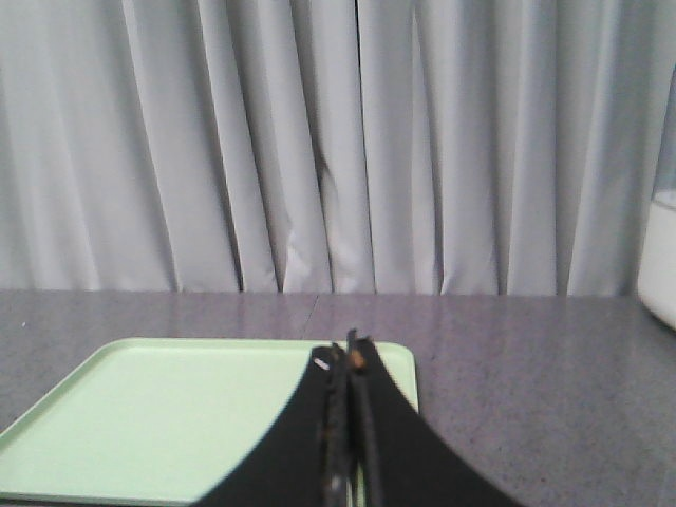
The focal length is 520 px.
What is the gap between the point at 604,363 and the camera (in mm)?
593

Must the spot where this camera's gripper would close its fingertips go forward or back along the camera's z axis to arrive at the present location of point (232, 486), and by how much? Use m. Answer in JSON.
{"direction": "back", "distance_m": 0.051}

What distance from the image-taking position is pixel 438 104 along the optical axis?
0.725 metres

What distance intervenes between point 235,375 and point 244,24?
0.494 meters

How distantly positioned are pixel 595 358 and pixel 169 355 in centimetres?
49.8

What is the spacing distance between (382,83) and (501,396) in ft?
1.413

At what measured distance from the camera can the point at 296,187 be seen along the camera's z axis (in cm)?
80.3

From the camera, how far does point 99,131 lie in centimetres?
80.7

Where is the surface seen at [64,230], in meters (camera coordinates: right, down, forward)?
(-0.443, -0.017, 0.862)

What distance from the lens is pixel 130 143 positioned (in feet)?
2.656

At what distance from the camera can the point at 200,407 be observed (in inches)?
20.39

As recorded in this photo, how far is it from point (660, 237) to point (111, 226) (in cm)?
79.1

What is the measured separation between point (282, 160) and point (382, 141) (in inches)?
6.28

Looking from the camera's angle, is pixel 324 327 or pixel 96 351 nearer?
pixel 96 351

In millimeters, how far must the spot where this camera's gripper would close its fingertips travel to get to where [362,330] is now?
585

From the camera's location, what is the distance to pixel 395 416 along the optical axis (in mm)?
82

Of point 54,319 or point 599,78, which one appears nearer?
point 599,78

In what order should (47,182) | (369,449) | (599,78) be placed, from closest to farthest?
(369,449), (599,78), (47,182)

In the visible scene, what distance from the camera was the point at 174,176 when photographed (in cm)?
81.1

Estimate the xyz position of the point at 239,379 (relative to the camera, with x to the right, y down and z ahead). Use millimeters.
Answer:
(-103, 150, 565)

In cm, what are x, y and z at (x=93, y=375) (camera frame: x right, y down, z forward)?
(-26.9, 15.0, 58.5)

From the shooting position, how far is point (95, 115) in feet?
2.624

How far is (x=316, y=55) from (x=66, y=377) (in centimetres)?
53.0

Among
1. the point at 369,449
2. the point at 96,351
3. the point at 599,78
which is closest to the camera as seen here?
the point at 369,449

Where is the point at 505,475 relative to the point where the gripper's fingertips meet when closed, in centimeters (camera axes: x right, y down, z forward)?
(13.5, 15.7, 30.7)

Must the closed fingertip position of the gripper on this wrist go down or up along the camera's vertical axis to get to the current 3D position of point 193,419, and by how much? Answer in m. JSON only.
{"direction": "down", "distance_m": 0.138}

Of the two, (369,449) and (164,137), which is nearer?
(369,449)
